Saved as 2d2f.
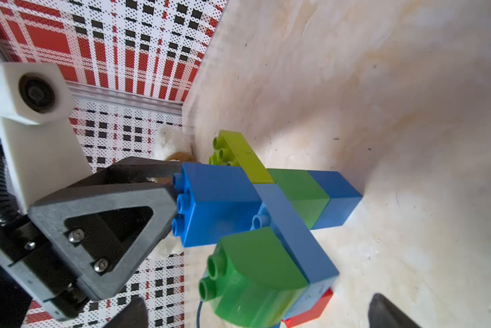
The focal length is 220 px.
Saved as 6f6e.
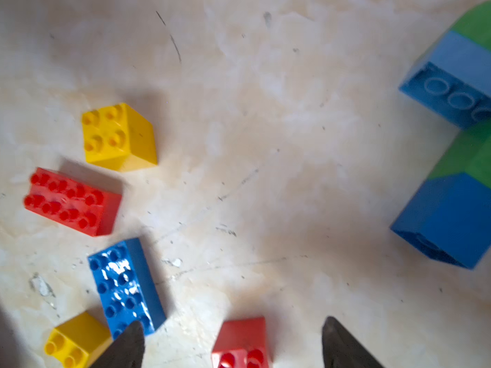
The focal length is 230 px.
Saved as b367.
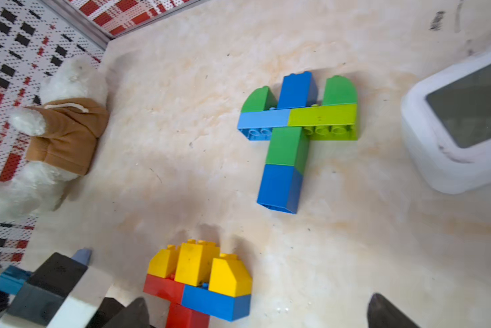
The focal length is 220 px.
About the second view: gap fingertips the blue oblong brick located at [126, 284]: 3.8 in
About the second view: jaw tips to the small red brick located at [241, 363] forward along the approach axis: 0.7 in
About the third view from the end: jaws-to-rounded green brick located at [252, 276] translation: left: 0.0 in, up: 0.8 in and back: 0.0 in
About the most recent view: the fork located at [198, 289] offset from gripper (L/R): left: 2.2 in
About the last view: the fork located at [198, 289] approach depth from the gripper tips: 3.7 in
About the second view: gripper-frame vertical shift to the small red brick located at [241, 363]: down: 1.8 in
